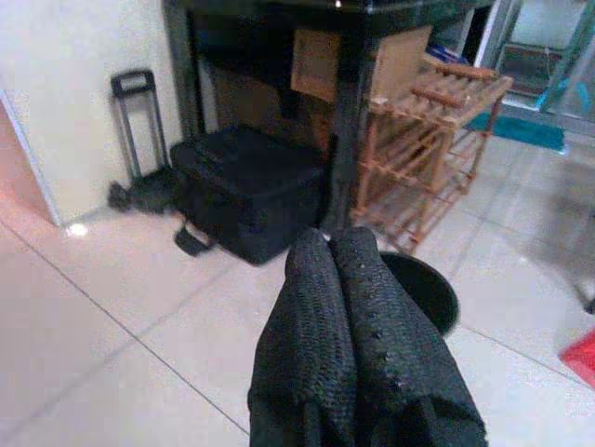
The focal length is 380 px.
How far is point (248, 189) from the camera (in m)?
0.971
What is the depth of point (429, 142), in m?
1.230
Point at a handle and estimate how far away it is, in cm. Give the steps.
Location: (131, 83)
Edge pixels: (111, 87), (153, 78)
Size in pixels = √((153 − 111)² + (87 − 78)²) = 43 px
Actual size ≈ 13.7 cm
Distance from the camera = focal length × actual size / size in pixels = 380 × 13.7 / 43 = 121.1 cm
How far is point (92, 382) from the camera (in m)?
0.779
